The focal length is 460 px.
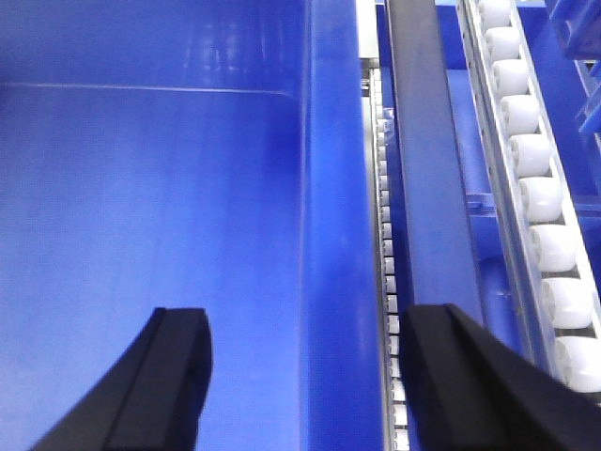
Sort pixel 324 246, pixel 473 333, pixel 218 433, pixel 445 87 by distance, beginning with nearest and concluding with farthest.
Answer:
pixel 473 333 → pixel 324 246 → pixel 218 433 → pixel 445 87

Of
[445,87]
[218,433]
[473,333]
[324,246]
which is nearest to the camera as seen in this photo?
[473,333]

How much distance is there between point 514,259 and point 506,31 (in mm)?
196

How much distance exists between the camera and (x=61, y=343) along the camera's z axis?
0.850 ft

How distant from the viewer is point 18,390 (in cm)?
24.8

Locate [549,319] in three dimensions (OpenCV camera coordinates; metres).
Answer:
(0.149, 0.066, 0.281)

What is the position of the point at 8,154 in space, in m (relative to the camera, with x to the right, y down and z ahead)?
(-0.191, -0.036, 0.306)

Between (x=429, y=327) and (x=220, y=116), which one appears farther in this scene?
(x=220, y=116)

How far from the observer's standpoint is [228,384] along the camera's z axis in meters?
0.256

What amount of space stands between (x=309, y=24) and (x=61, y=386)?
22.5 cm

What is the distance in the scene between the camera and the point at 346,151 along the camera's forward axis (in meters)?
0.192

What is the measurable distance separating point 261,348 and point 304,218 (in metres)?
0.110

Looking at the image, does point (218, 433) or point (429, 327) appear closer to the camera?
point (429, 327)

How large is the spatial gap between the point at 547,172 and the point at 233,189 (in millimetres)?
219

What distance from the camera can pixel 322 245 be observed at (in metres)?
0.175

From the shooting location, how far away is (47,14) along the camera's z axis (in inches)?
10.53

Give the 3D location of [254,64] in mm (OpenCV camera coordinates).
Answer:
(-31, -95, 307)

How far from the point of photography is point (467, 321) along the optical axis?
0.103 metres

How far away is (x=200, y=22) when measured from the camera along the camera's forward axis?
0.272 meters

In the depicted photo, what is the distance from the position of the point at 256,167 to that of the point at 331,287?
155mm

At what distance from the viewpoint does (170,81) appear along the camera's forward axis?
1.063 ft

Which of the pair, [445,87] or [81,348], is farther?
[445,87]
